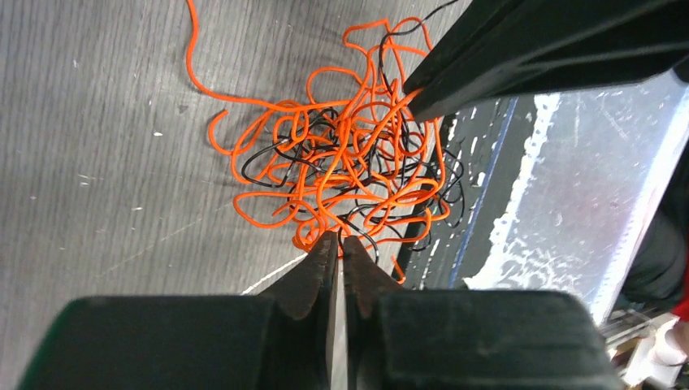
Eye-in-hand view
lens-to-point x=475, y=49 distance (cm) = 10.1
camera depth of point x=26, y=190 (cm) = 13.3
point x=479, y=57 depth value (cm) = 10.1
